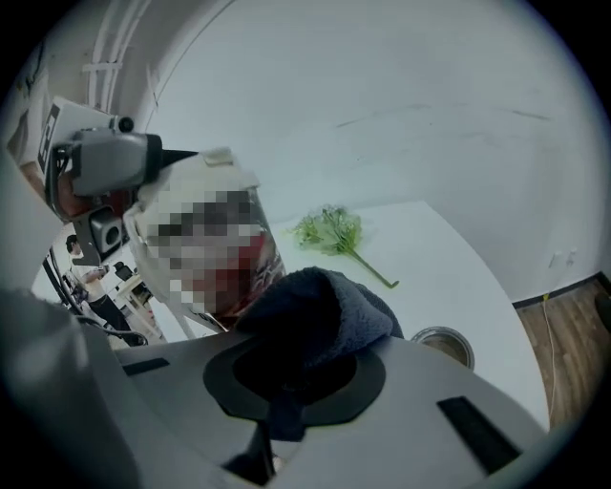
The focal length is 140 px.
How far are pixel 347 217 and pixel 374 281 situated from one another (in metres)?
0.181

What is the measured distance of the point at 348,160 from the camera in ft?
1.570

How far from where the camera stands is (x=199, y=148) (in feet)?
2.232

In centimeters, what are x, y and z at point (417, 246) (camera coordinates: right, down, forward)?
(21.9, 0.6, 24.2)

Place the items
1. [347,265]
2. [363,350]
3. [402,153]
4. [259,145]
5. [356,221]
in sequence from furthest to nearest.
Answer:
[259,145] → [402,153] → [356,221] → [347,265] → [363,350]

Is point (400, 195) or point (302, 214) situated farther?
point (302, 214)

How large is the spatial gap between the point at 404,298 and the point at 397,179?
17.75 inches

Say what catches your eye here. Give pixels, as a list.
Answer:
- cloth [316,316]

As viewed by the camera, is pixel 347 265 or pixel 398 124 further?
pixel 398 124

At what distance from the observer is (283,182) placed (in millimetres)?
623

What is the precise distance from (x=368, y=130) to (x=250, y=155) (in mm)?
526

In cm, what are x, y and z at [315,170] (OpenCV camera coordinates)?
(3.8, -29.5, 54.2)

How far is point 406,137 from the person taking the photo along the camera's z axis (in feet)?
1.180

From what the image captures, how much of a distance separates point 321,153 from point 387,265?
1.568 feet

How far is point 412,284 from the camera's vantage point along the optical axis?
18.4 centimetres

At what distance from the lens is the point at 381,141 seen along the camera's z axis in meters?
0.402

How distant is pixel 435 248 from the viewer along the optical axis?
21.8cm

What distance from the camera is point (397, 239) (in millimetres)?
285
